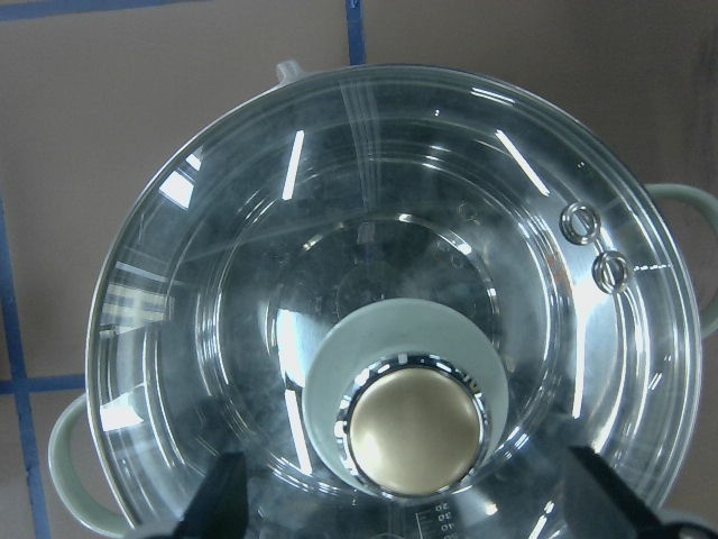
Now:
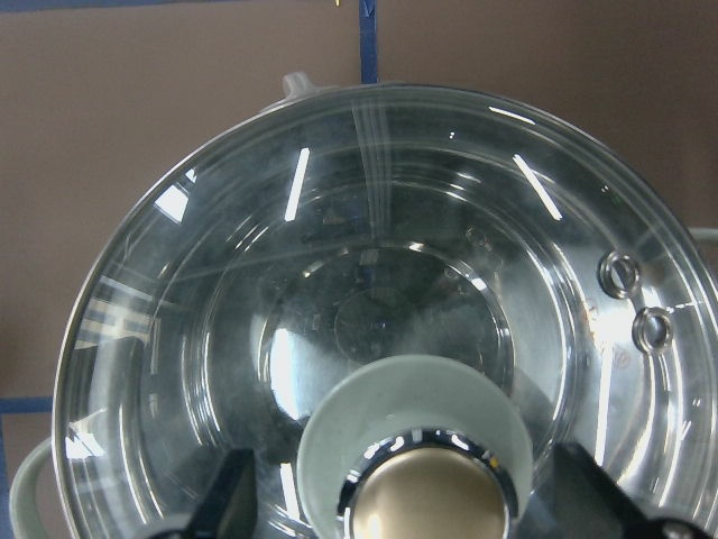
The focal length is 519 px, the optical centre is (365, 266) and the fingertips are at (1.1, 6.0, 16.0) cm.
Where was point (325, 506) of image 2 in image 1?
[327, 433]
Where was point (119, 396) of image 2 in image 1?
[143, 372]
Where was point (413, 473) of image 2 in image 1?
[399, 389]
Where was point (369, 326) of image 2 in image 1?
[366, 292]
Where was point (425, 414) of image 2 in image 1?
[410, 349]
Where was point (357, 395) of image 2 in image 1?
[350, 335]
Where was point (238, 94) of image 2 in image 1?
[234, 83]
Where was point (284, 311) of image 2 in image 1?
[287, 283]
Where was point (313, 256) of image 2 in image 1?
[312, 231]
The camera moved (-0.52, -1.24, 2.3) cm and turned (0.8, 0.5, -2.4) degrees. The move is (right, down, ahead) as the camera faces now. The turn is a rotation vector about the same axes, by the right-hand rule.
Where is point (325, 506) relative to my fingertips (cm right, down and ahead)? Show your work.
Same point in image 1: (327, 433)
Lens distortion: small
Without the rotation = (327, 433) rotated by (-0.8, -0.5, 2.4) degrees = (315, 439)
Disparity in y = 439 - 506 = -67 px
Pixels from centre = 439 - 266 = 173 px
Depth = (focal length × move down - pixels from centre × move ahead) / disparity = (519 × (-1.24) - 173 × 2.3) / (-67) = (-643.56 - 397.9) / (-67) = -1041.46 / (-67) = 15.5 cm
Right of the camera = (x - centre x) × depth / focal length = (325 - 365) × 15.5 / 519 = -1.2 cm
Down from the camera = (y - centre y) × depth / focal length = (506 - 266) × 15.5 / 519 = 7.2 cm
From the fingertips = (right, down, depth) - fingertips = (-1.2, 7.2, 15.5) - (1.1, 6.0, 16.0) = (-2.3, 1.2, -0.5) cm
If I closed now, would that point be between the fingertips? maybe
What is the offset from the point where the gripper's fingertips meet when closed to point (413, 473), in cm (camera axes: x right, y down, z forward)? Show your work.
Same point in image 1: (399, 389)
Lens distortion: small
Without the rotation = (399, 389) rotated by (-0.8, -0.5, 2.4) degrees = (389, 398)
Disparity in y = 398 - 473 = -75 px
Pixels from centre = 398 - 266 = 132 px
Depth = (focal length × move down - pixels from centre × move ahead) / disparity = (519 × (-1.24) - 132 × 2.3) / (-75) = (-643.56 - 303.6) / (-75) = -947.16 / (-75) = 12.6 cm
Right of the camera = (x - centre x) × depth / focal length = (413 - 365) × 12.6 / 519 = 1.2 cm
Down from the camera = (y - centre y) × depth / focal length = (473 - 266) × 12.6 / 519 = 5.0 cm
From the fingertips = (right, down, depth) - fingertips = (1.2, 5.0, 12.6) - (1.1, 6.0, 16.0) = (0.1, -1.0, -3.4) cm
If I closed now, would that point be between the fingertips? maybe
